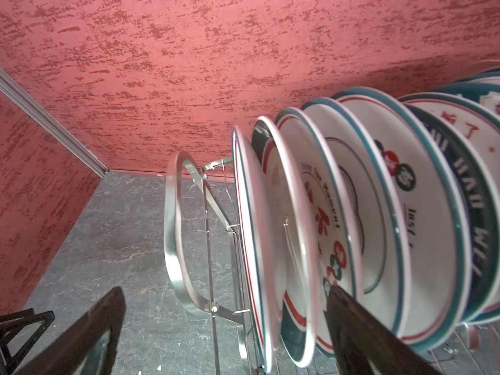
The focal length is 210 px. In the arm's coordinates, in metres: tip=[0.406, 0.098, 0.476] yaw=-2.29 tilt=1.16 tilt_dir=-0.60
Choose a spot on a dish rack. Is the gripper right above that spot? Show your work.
Dish rack: pixel (201, 306)
Going straight down, the gripper lands at: (284, 353)
Gap right in the picture ≈ -0.050 m
Gap up in the picture ≈ 0.020 m
Picture right, in the arm's axes = (cos(yaw), sin(yaw)) = (cos(-2.29), sin(-2.29)) = (-0.659, -0.752)
Picture up, in the arm's axes = (-sin(yaw), cos(yaw)) = (0.752, -0.659)
Move = gap right * picture right + gap up * picture up = -0.050 * (-0.659, -0.752) + 0.020 * (0.752, -0.659) = (0.048, 0.024) m
New position = tip + move = (0.406, 0.098) + (0.048, 0.024) = (0.454, 0.122) m
Distance to move = sqrt(0.048^2 + 0.024^2) = 0.054 m
Lined up (within 0.02 m)? 0.054 >= 0.02, so no
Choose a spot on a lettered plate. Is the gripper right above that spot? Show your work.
Lettered plate: pixel (379, 257)
Going straight down, the gripper lands at: (284, 353)
Gap right in the picture ≈ 0.086 m
Gap up in the picture ≈ 0.029 m
Picture right, in the arm's axes = (cos(yaw), sin(yaw)) = (cos(-2.29), sin(-2.29)) = (-0.659, -0.752)
Picture up, in the arm's axes = (-sin(yaw), cos(yaw)) = (0.752, -0.659)
Move = gap right * picture right + gap up * picture up = 0.086 * (-0.659, -0.752) + 0.029 * (0.752, -0.659) = (-0.035, -0.084) m
New position = tip + move = (0.406, 0.098) + (-0.035, -0.084) = (0.371, 0.014) m
Distance to move = sqrt((-0.035)^2 + (-0.084)^2) = 0.091 m
Lined up (within 0.02 m)? 0.091 >= 0.02, so no
